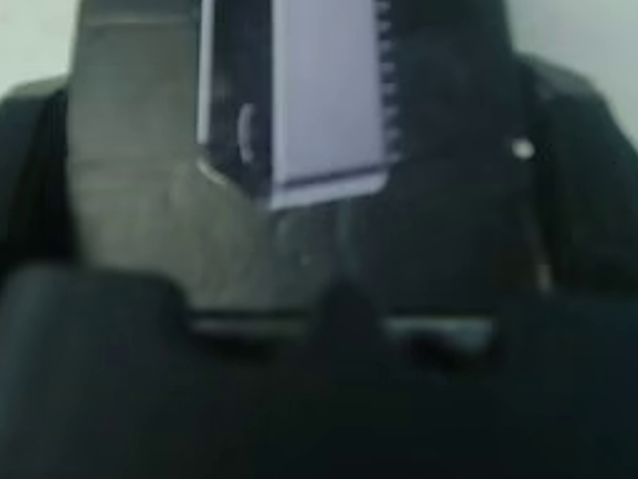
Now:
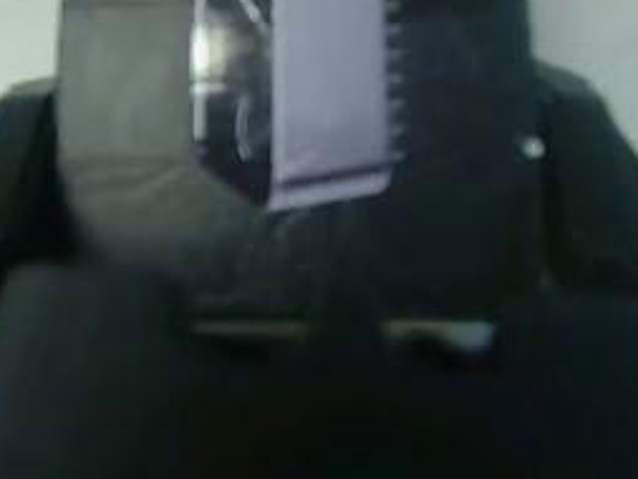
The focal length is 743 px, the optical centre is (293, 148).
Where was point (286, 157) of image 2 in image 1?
moved
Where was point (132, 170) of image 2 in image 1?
moved
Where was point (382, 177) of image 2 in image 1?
moved
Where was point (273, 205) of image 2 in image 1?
moved
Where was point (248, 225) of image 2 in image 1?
moved
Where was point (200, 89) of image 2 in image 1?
moved
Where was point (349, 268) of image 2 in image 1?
moved
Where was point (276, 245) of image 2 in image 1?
moved
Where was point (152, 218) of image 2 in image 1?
moved
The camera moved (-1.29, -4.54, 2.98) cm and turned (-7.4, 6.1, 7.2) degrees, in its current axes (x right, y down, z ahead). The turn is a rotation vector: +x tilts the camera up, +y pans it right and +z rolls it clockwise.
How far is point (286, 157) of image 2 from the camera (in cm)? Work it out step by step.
Same point in image 1: it moved, so can't triangulate
Estimated depth ≈ 8.6 cm
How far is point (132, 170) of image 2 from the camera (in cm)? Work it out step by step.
Same point in image 1: it moved, so can't triangulate
Estimated depth ≈ 8.7 cm
